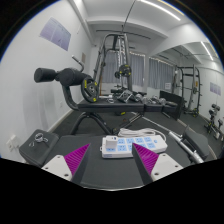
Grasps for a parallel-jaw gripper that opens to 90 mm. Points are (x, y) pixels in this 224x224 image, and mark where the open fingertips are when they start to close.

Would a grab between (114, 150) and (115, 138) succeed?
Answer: Yes

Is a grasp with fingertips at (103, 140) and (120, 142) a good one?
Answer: Yes

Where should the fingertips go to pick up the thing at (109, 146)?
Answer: [[100, 143], [122, 144]]

